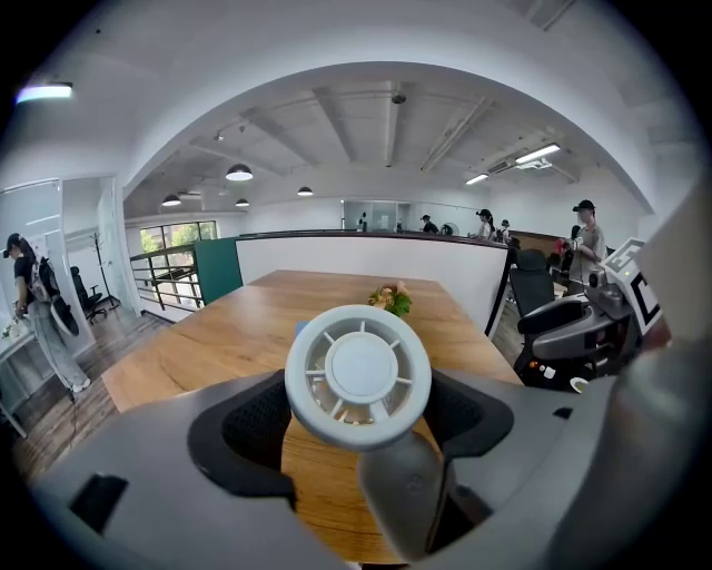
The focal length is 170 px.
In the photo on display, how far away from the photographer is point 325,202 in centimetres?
579.6

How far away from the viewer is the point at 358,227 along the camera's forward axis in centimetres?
620.5

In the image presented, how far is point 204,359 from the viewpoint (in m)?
0.304

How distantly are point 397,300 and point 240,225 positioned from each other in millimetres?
7789

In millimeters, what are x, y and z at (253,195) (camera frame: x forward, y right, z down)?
(5821, -4209, -3809)

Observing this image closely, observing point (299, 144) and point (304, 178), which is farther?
point (304, 178)

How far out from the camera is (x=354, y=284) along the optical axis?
0.828m

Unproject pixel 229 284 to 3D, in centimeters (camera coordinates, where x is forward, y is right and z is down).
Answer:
(123.3, -106.1, -2.3)

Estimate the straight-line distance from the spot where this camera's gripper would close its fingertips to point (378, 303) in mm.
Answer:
295

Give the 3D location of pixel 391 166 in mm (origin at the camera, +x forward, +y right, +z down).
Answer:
(5072, 1270, -4239)

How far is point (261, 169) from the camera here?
4459 mm

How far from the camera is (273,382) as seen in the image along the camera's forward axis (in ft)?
0.266

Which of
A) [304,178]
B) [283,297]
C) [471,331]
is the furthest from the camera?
[304,178]

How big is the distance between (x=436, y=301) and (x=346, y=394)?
69.4cm

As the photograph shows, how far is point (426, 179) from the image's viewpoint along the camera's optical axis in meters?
5.063

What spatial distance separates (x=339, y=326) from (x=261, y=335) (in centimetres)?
41.0

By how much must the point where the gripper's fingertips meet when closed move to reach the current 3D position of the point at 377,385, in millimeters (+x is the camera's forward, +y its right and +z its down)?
(-27, 4, 0)

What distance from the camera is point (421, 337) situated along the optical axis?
0.438 m

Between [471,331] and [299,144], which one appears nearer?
[471,331]

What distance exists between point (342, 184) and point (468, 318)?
6.368 metres

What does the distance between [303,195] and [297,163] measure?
3.891 feet

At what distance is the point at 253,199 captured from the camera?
5886 millimetres

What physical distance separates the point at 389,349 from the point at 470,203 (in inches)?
282.91

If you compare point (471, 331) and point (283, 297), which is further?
point (283, 297)

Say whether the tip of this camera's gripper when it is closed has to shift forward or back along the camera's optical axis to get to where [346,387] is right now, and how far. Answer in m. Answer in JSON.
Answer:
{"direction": "back", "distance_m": 0.029}

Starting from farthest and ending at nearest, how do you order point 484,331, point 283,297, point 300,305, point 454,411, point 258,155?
point 258,155
point 484,331
point 283,297
point 300,305
point 454,411

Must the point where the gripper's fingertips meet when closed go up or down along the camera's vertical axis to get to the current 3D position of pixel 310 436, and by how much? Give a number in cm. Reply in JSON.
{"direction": "down", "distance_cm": 16.8}
